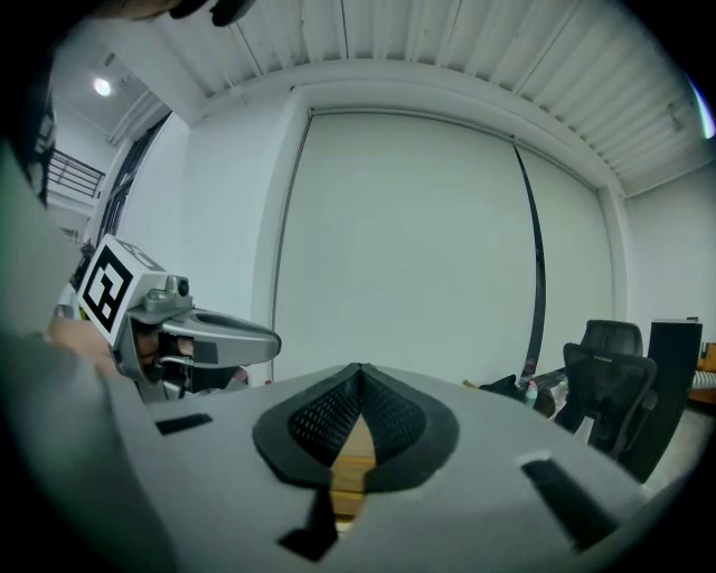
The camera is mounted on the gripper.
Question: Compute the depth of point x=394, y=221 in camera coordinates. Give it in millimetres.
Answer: 916 millimetres

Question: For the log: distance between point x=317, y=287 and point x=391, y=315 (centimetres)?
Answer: 42.4 centimetres

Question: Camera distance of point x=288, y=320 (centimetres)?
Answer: 86.4 centimetres

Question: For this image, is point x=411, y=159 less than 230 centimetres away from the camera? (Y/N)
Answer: Y

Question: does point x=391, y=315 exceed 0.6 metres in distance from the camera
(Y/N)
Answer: Y

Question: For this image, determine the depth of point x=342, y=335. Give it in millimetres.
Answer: 866 millimetres

